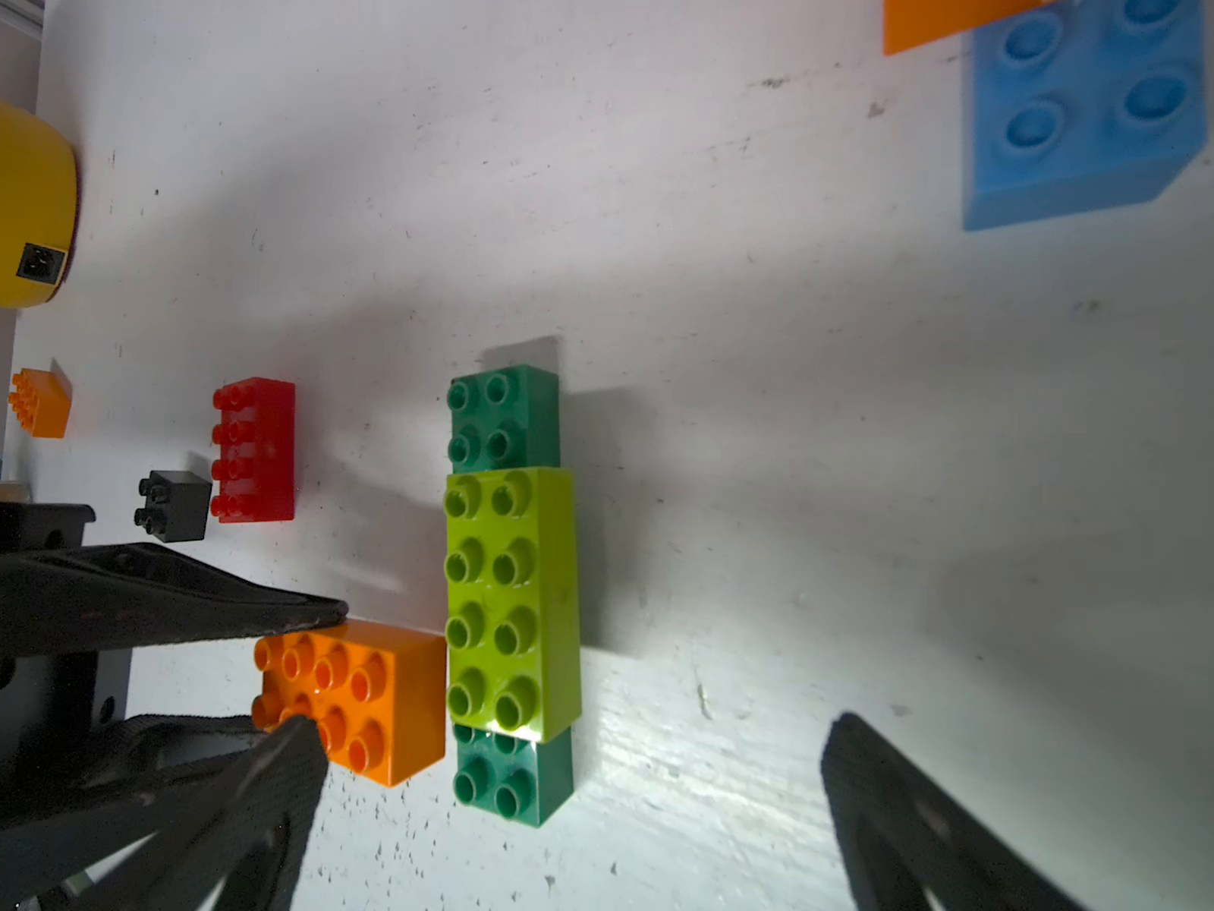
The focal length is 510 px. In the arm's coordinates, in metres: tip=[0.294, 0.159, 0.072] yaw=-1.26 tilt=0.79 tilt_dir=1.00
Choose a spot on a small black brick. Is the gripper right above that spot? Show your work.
Small black brick: pixel (172, 506)
Spot straight below the gripper: (689, 663)
Offset right in the image ≈ -0.281 m
Offset up in the image ≈ 0.040 m
Image right, in the arm's axes = (cos(yaw), sin(yaw)) = (cos(-1.26), sin(-1.26)) = (0.306, -0.952)
Image up, in the arm's axes = (-sin(yaw), cos(yaw)) = (0.952, 0.306)
Move = offset right × image right + offset up × image up = -0.281 × (0.306, -0.952) + 0.040 × (0.952, 0.306) = (-0.048, 0.280) m
Goal = tip + move = (0.294, 0.159) + (-0.048, 0.280) = (0.246, 0.439) m
Distance to move = √((-0.048)² + 0.280²) = 0.284 m
Lined up (within 0.02 m)? 0.284 ≥ 0.02, so no
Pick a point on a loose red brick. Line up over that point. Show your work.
Loose red brick: pixel (256, 449)
Spot straight below the gripper: (689, 663)
Offset right in the image ≈ -0.196 m
Offset up in the image ≈ 0.065 m
Image right, in the arm's axes = (cos(yaw), sin(yaw)) = (cos(-1.26), sin(-1.26)) = (0.306, -0.952)
Image up, in the arm's axes = (-sin(yaw), cos(yaw)) = (0.952, 0.306)
Move = offset right × image right + offset up × image up = -0.196 × (0.306, -0.952) + 0.065 × (0.952, 0.306) = (0.002, 0.206) m
Goal = tip + move = (0.294, 0.159) + (0.002, 0.206) = (0.296, 0.365) m
Distance to move = √(0.002² + 0.206²) = 0.206 m
Already lined up (within 0.02 m)? 0.206 ≥ 0.02, so no
